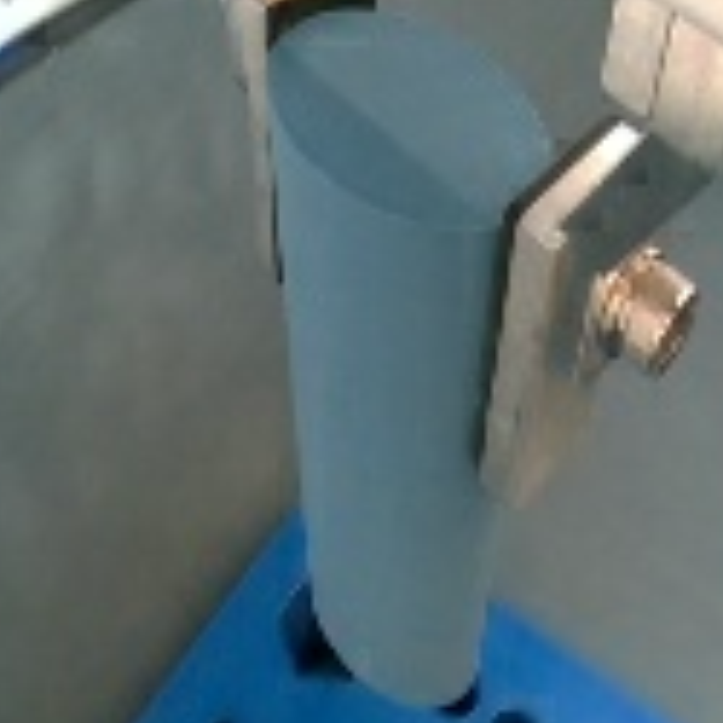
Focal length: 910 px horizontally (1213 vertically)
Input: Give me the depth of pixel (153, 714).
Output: Approximately 0.345 m.
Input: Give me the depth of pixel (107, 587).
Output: Approximately 0.383 m.
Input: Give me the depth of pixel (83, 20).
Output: Approximately 0.413 m.
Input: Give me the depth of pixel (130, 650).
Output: Approximately 0.386 m.
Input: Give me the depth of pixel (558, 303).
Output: Approximately 0.114 m.
